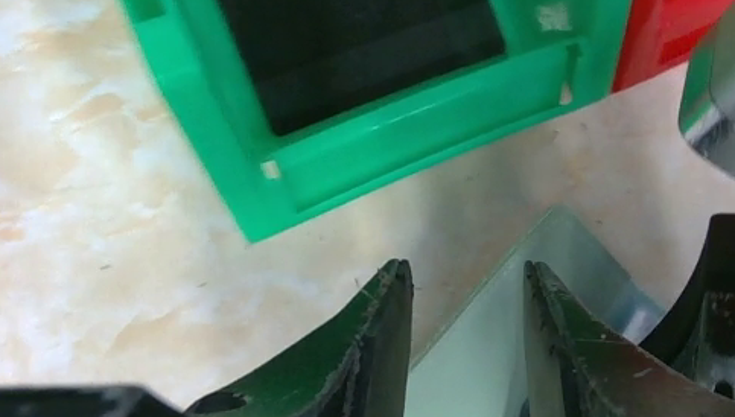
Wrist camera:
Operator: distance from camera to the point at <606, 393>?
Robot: 7.4 cm
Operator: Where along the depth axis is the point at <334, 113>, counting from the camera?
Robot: 21.8 cm
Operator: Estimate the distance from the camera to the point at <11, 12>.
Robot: 20.9 cm
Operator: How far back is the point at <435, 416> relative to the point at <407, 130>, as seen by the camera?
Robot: 2.9 cm
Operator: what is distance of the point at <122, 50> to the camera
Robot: 21.3 cm
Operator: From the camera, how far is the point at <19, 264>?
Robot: 21.2 cm
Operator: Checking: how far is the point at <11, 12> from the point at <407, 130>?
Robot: 12.4 cm
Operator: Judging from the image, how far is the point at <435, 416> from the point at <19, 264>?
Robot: 13.5 cm
